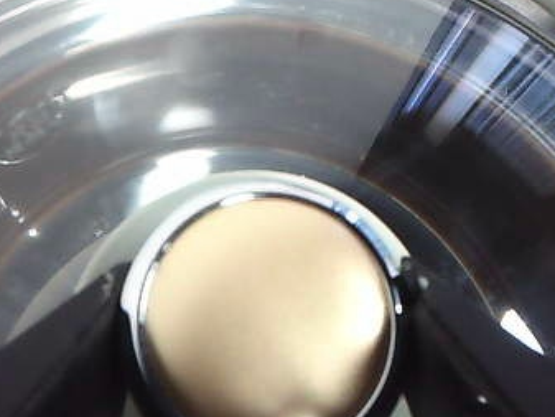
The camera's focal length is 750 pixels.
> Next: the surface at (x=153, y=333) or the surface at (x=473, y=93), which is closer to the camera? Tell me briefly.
the surface at (x=153, y=333)
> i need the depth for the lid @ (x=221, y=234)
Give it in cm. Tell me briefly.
The lid @ (x=221, y=234) sits about 11.0 centimeters away.
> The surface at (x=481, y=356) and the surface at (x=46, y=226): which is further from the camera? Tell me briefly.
The surface at (x=46, y=226) is deeper.
